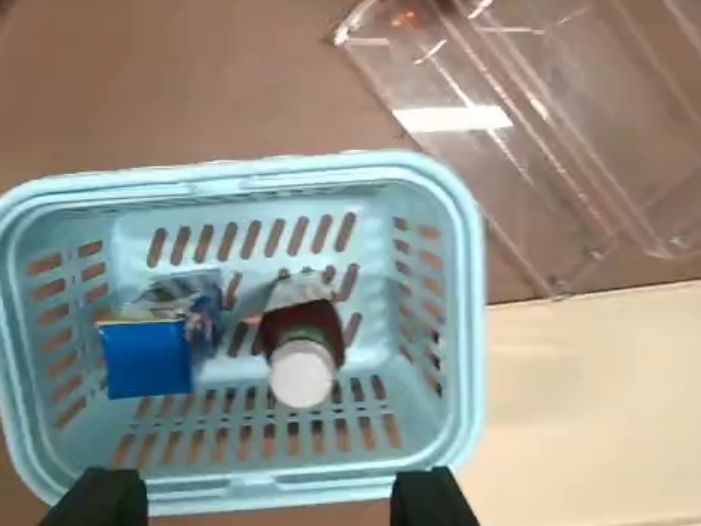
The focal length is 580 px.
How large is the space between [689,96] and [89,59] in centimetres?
53.4

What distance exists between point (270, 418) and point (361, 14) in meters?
0.35

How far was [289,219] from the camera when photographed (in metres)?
0.53

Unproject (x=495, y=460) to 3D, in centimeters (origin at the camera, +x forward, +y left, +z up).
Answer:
(59.1, -14.7, -20.2)

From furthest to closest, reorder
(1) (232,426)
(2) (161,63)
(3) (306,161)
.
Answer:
(2) (161,63) → (1) (232,426) → (3) (306,161)

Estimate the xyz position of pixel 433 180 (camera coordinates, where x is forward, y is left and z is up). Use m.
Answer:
(0.364, -0.050, 0.050)

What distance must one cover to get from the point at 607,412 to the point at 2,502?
625mm

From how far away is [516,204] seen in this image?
552mm

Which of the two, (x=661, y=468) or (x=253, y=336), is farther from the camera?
(x=661, y=468)

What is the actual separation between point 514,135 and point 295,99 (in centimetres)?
19.9

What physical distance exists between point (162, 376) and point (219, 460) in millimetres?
102

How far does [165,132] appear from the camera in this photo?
0.51 m

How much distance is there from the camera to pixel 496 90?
534mm

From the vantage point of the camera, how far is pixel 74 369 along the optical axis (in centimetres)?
43.2

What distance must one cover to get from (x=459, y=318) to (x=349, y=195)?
0.636ft

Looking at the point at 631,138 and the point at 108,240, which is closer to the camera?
the point at 108,240

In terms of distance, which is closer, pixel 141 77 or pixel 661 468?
pixel 141 77

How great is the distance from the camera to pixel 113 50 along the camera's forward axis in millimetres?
499

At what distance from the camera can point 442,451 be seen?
40.1cm

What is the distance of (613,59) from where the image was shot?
0.54 metres

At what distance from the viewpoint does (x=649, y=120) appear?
0.55 meters

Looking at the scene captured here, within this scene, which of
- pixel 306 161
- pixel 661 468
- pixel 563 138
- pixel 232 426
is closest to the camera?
pixel 306 161

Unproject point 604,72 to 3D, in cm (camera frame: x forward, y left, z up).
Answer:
(54.0, -22.3, 16.8)
